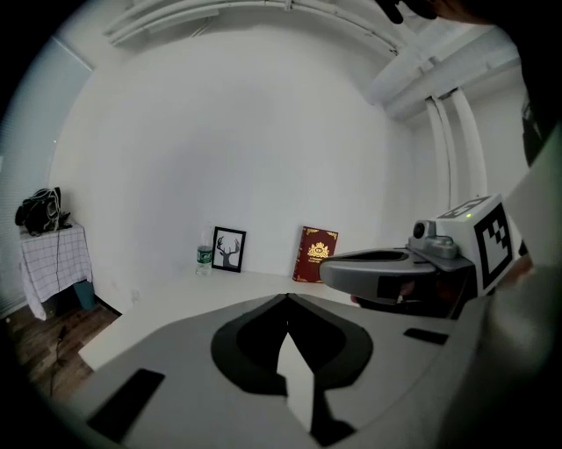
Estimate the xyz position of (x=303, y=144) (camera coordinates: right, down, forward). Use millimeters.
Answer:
(103, -399, 584)

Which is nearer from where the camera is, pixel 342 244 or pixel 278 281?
pixel 278 281

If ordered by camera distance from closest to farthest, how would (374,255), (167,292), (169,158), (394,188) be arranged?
1. (374,255)
2. (167,292)
3. (169,158)
4. (394,188)

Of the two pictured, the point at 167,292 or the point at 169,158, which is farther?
the point at 169,158

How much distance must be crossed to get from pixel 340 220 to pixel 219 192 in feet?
1.982

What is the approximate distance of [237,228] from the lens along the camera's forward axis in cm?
59.4

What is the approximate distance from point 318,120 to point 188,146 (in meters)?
0.681

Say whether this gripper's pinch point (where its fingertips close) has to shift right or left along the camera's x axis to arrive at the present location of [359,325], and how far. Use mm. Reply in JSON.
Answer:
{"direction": "right", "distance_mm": 29}

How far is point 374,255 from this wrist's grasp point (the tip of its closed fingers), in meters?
0.116

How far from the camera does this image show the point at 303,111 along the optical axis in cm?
56.4

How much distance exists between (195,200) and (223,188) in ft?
0.498

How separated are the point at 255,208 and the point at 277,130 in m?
0.401

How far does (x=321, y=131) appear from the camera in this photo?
58.6cm

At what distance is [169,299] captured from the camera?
30.0 cm

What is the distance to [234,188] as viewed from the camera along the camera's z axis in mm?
576

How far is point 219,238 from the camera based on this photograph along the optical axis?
0.581 metres

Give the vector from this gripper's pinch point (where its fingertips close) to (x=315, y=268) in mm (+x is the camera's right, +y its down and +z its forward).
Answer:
(151, 152, 494)

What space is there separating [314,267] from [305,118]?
0.751 meters

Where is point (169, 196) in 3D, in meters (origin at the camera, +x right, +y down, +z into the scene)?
(-0.563, -0.145, 0.541)

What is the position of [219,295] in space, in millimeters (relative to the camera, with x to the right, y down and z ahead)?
(-213, 239, 399)

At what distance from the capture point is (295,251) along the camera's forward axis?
2.073 ft

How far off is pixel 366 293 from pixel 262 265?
57.1cm

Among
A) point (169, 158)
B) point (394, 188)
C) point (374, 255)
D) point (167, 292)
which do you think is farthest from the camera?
point (394, 188)

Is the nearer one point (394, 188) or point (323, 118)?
point (323, 118)

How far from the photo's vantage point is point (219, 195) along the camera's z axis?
1.870 ft

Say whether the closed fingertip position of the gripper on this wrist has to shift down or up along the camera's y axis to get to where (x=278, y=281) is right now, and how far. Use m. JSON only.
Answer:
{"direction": "down", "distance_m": 0.203}

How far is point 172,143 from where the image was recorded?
51.1 centimetres
